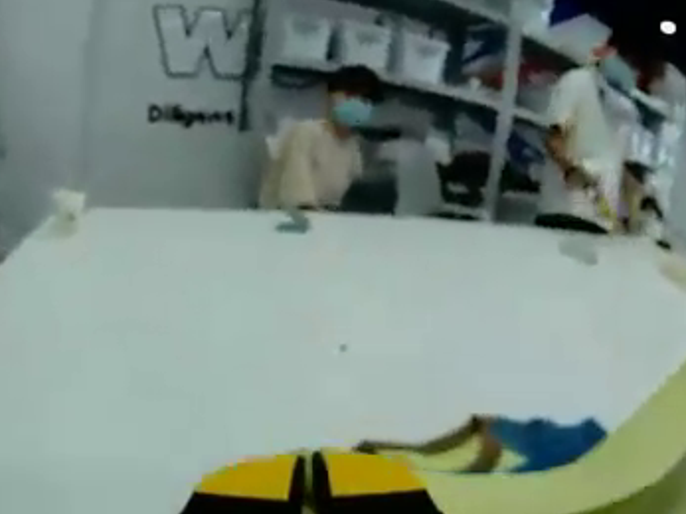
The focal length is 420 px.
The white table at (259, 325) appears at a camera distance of 49.2cm.
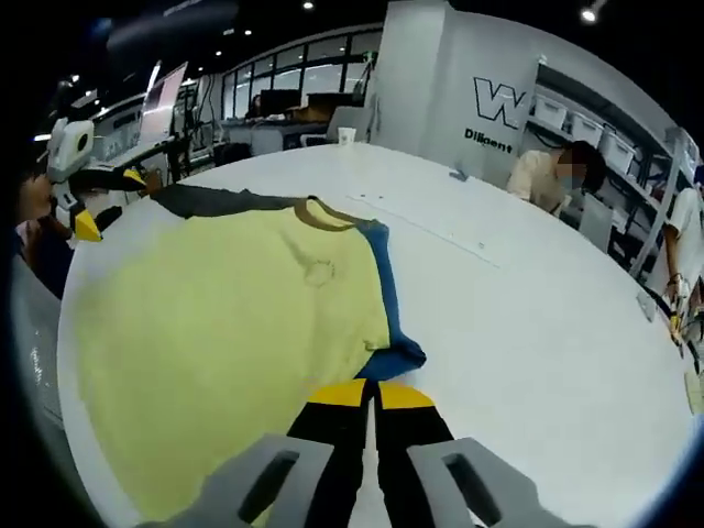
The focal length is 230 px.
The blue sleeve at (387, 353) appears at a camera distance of 17.2cm.
